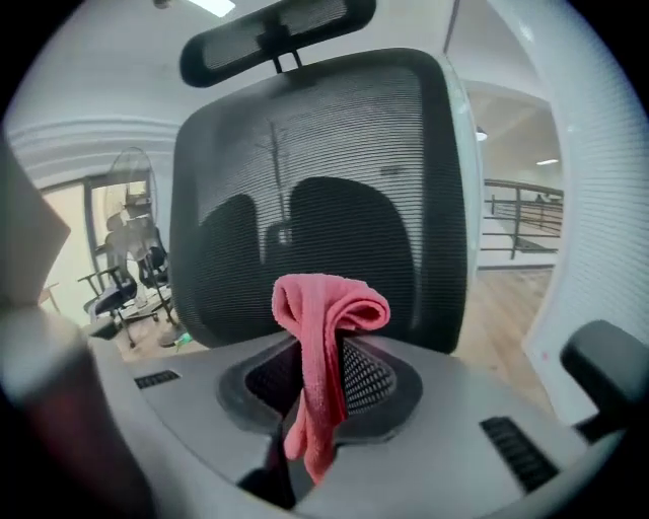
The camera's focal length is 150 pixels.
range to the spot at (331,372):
8.8 cm
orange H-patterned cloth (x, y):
no orange H-patterned cloth in this image
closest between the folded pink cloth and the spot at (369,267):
the folded pink cloth
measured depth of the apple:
not found
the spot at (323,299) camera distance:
9.6 cm
